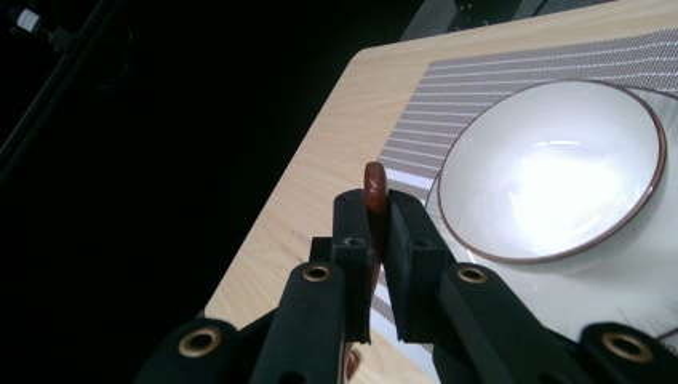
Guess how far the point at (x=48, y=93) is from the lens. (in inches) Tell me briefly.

Around 31.8in.

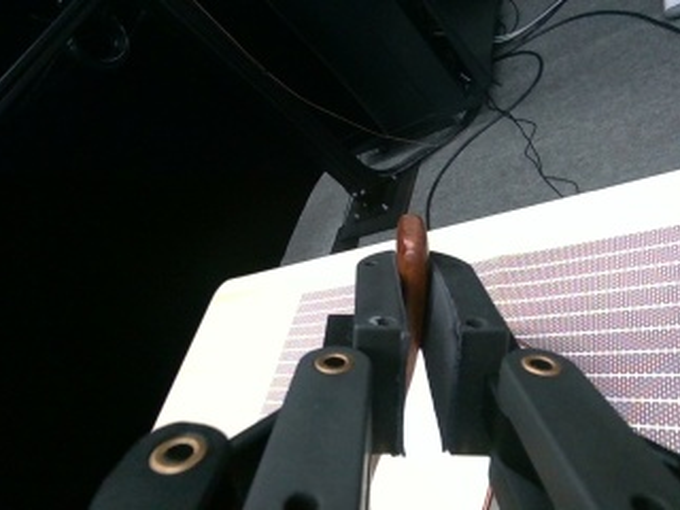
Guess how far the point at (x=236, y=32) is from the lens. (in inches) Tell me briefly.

Around 54.0in.

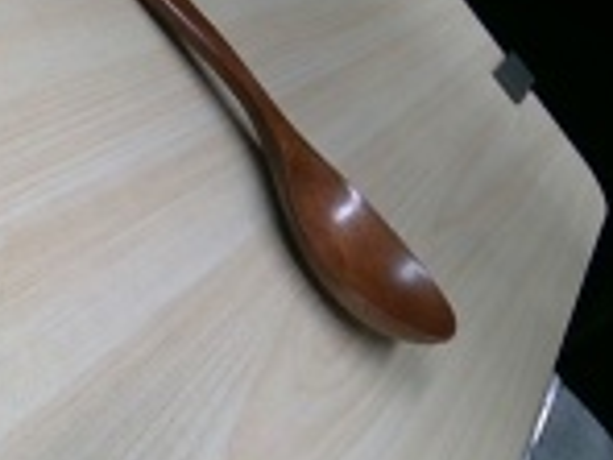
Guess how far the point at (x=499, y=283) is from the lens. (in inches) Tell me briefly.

Around 13.2in.

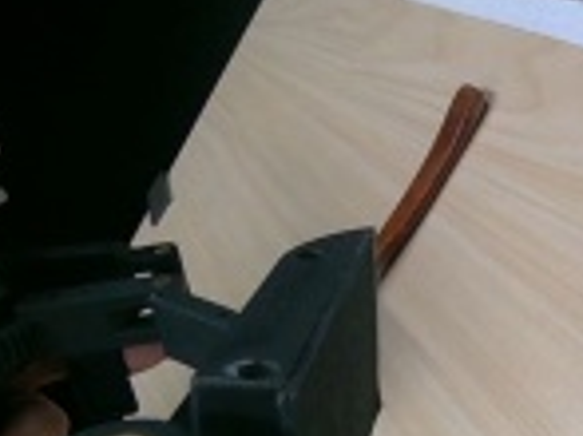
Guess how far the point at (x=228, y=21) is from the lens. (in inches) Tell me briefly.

Around 44.9in.

